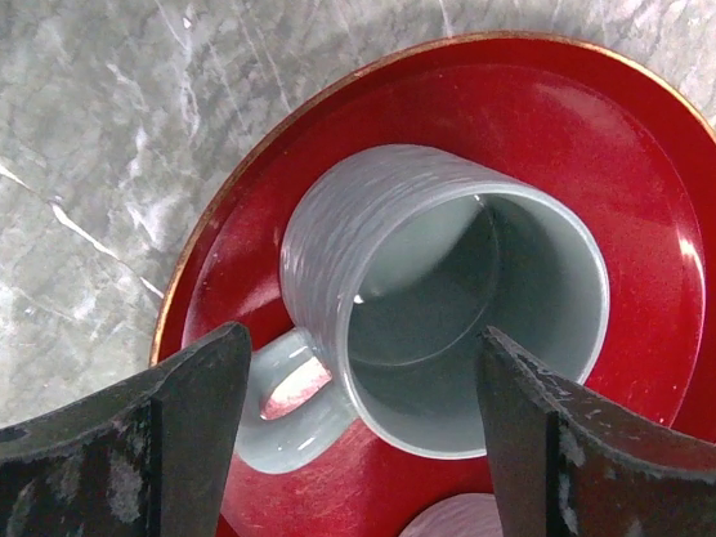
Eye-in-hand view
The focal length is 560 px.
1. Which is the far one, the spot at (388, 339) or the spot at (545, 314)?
It would be the spot at (388, 339).
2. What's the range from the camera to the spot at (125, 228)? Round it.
About 0.22 m from the camera.
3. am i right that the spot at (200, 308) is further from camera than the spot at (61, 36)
Yes.
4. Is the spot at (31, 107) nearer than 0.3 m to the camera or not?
Yes.
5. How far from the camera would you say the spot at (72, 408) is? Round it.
About 0.09 m from the camera.
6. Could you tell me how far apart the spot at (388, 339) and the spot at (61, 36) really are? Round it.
Around 0.17 m.
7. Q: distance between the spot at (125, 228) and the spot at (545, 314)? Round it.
It comes to 0.16 m.
